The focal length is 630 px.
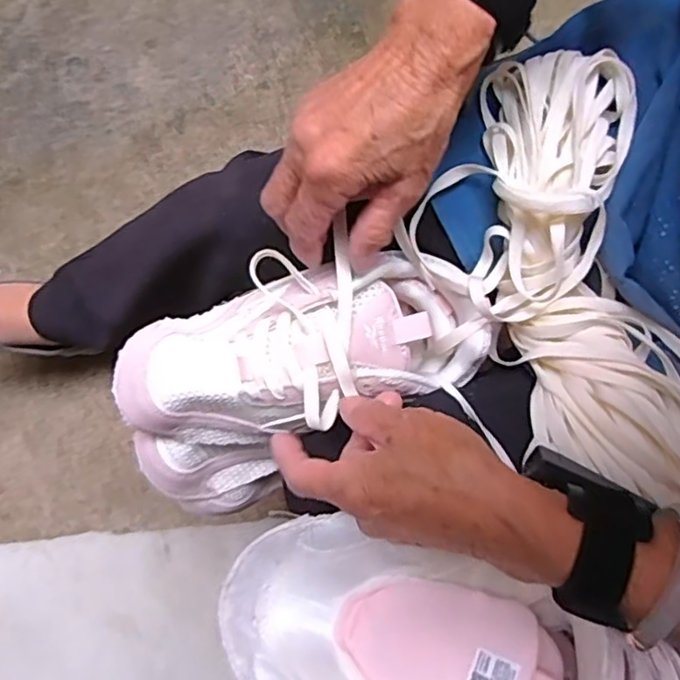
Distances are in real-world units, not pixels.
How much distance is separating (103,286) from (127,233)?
5.7 centimetres

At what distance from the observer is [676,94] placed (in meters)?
0.35

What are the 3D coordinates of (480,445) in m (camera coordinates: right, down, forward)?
(0.067, 0.049, 0.299)

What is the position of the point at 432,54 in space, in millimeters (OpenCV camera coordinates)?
(44, -135, 292)

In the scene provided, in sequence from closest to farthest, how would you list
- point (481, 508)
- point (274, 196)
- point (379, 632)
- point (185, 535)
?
point (481, 508), point (274, 196), point (379, 632), point (185, 535)

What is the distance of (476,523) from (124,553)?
56.8 cm

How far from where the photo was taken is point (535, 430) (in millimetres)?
368

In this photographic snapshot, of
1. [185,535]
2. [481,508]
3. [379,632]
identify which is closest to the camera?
[481,508]

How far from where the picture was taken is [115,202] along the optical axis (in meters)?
0.80

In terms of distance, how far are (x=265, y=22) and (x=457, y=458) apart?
71.9cm

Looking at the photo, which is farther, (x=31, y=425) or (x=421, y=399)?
(x=31, y=425)

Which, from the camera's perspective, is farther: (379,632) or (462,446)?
(379,632)

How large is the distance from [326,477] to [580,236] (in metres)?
0.21

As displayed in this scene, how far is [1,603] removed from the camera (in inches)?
28.97

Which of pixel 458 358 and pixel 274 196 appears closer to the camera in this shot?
pixel 274 196

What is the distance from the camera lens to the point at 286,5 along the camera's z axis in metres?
0.82

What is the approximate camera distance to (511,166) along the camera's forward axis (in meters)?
0.37

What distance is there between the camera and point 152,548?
2.423 ft

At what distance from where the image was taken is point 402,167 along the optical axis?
1.012ft

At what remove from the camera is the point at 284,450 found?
14.35 inches

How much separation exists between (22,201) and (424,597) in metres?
0.69

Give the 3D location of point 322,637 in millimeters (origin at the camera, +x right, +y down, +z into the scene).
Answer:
(-9, 170, 373)

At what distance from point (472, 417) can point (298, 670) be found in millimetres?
170
